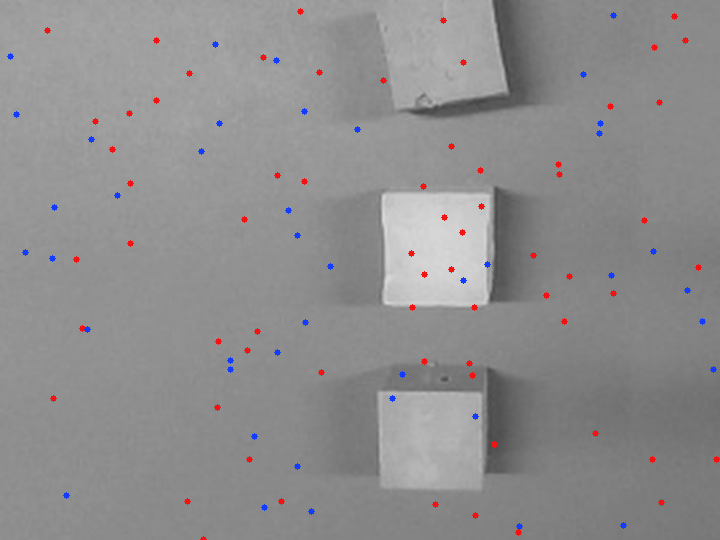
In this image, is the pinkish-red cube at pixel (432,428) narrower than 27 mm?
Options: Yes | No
No
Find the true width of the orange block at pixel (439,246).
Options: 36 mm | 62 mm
62 mm
